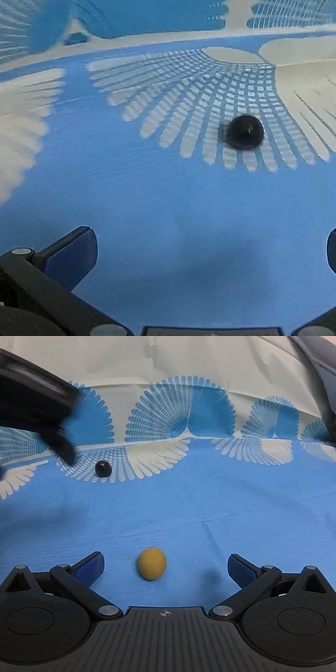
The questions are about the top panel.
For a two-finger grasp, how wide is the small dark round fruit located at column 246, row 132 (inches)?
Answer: 1.1 inches.
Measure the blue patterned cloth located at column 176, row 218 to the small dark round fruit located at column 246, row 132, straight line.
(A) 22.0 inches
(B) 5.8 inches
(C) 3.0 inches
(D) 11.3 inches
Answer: (C)
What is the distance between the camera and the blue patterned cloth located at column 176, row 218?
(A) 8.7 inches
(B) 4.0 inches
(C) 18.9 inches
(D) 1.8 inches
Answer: (A)
